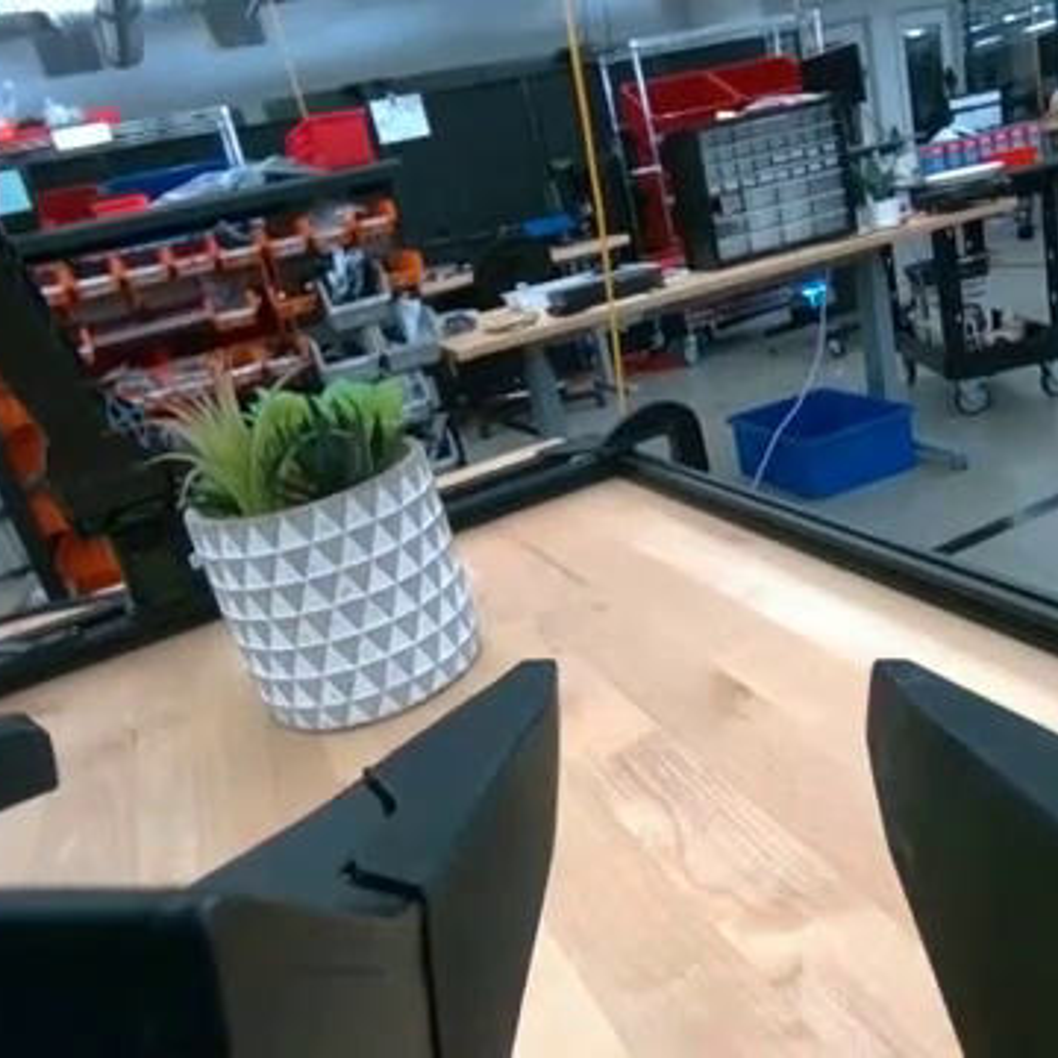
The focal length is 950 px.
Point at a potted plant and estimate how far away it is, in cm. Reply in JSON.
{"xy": [315, 524], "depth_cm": 45.9}
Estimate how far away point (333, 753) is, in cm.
48.2
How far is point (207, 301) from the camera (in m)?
2.027
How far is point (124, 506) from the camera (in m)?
0.652
